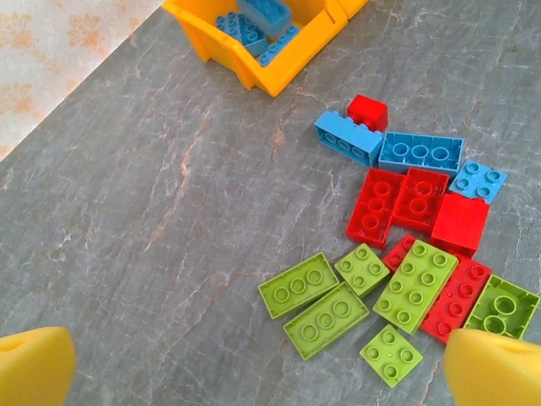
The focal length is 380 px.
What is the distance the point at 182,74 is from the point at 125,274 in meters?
0.272

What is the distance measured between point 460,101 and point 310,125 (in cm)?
14.4

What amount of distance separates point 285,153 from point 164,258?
6.55 inches

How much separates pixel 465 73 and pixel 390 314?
25.1cm

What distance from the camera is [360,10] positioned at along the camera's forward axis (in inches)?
17.67

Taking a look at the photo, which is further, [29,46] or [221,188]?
[29,46]

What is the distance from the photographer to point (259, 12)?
1.412 feet

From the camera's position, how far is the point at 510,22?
382mm

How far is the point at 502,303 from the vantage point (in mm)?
271

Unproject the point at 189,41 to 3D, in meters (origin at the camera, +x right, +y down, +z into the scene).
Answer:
(-0.115, -0.227, 0.522)

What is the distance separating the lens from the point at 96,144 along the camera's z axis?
490 millimetres

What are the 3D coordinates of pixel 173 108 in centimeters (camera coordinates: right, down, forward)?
(-12.4, -12.1, 47.4)

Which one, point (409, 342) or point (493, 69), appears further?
point (493, 69)

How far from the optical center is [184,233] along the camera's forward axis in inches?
15.31

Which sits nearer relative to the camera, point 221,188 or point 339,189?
point 339,189

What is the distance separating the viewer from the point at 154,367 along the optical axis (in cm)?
33.7

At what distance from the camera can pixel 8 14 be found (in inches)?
18.70

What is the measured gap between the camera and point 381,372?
0.268 metres

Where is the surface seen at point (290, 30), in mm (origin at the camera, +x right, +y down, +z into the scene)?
(23, -201, 436)

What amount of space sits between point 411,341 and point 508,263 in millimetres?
95

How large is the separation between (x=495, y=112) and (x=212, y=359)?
0.336 meters

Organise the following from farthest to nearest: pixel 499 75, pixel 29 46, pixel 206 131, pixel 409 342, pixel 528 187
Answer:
pixel 29 46
pixel 206 131
pixel 499 75
pixel 528 187
pixel 409 342

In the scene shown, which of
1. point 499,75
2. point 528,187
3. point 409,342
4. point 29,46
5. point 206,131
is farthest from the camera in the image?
point 29,46
